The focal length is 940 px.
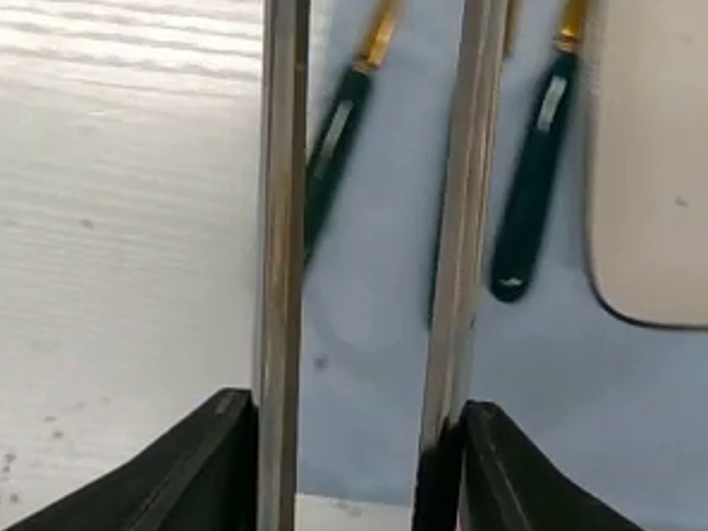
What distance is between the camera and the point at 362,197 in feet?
0.997

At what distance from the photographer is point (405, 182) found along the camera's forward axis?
30.3 cm

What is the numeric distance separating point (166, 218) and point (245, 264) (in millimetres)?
29

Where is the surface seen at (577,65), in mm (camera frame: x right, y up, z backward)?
(70, 62, -294)

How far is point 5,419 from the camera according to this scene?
317mm

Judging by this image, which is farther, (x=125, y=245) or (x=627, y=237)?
(x=125, y=245)

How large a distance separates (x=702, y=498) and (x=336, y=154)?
6.96 inches

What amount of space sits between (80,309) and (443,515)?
20.3cm

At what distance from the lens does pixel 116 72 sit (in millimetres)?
299

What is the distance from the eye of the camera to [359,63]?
29.4 centimetres

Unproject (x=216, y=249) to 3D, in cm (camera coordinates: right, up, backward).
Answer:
(-4.5, 0.5, -31.0)

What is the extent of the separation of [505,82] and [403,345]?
3.60 inches

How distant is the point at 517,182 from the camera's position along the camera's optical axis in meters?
0.302

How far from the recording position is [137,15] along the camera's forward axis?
0.297 m

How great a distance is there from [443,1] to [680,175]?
92mm

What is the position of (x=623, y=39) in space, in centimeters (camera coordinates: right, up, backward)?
(8.0, 6.7, -27.8)

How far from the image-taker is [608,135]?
0.923 ft

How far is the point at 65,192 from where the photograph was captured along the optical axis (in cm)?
30.5

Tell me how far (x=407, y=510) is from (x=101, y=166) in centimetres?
15.6
